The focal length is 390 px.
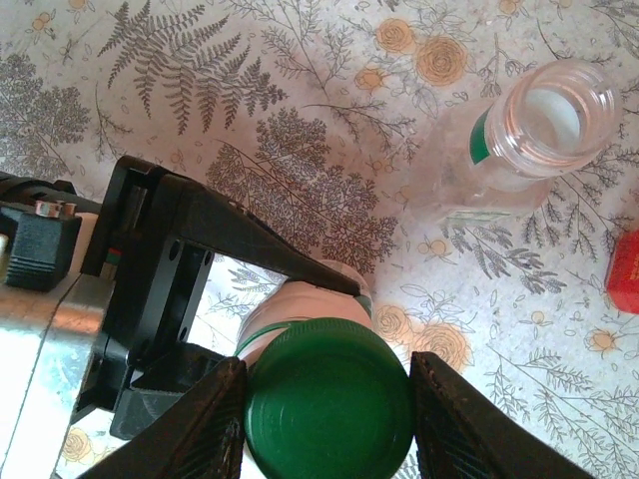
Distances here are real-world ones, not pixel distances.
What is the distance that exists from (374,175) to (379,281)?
0.081 meters

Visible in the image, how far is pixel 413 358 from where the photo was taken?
0.297 feet

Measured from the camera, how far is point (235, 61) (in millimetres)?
306

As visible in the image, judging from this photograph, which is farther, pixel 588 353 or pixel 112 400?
pixel 588 353

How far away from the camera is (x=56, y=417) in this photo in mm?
103

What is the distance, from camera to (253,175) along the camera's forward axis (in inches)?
11.89

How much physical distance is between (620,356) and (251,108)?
1.092 ft

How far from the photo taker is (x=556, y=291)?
0.935 ft

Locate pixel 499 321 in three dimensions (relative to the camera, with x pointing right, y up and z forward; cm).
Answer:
(13.2, -5.8, 28.7)

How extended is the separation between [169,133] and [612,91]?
0.284 metres

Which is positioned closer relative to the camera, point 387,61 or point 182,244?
point 182,244

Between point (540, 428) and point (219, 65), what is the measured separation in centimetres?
36.9

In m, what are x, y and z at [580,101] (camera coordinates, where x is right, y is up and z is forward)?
(0.092, 0.050, 0.136)

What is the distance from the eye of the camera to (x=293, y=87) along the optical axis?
11.90 inches

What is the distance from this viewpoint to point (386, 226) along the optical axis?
0.966 feet

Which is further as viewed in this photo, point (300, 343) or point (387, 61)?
point (387, 61)

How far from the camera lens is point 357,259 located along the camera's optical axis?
29.5 cm

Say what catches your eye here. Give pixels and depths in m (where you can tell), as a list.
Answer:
- clear bottle (554, 120)
- green cap (324, 389): 0.088 m
